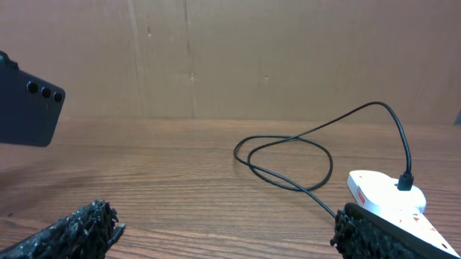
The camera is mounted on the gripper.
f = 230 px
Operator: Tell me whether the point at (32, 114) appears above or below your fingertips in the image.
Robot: above
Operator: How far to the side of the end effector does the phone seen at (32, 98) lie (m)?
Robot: left: 0.211 m
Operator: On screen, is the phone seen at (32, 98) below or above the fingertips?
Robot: above
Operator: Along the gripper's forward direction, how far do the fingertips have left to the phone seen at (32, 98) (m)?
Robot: 0.166 m
